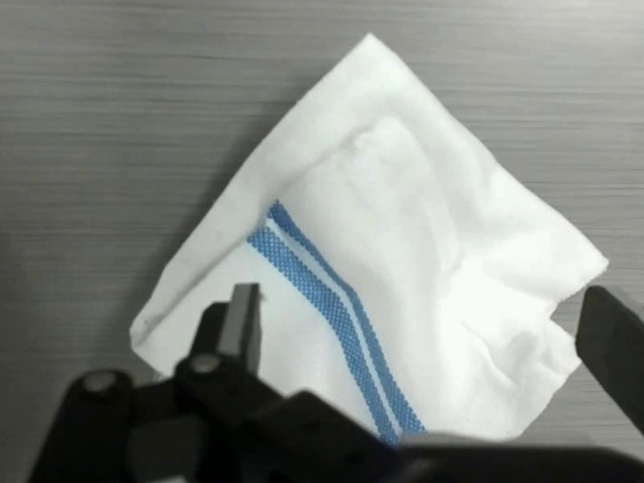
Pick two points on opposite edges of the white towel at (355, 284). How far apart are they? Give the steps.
Real span ≈ 16.7 cm
Edge pixels: (235, 176), (520, 431)
Span in the image = √((520 − 235)² + (431 − 176)²) = 382 px
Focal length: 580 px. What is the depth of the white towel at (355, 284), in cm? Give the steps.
Distance = focal length × real span / span in the image = 580 × 16.7 / 382 = 25.4 cm
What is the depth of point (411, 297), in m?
0.237
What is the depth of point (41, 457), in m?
0.088
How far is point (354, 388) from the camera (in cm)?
25.0
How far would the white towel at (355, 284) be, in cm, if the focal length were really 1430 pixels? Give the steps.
Distance = focal length × real span / span in the image = 1430 × 16.7 / 382 = 62.5 cm
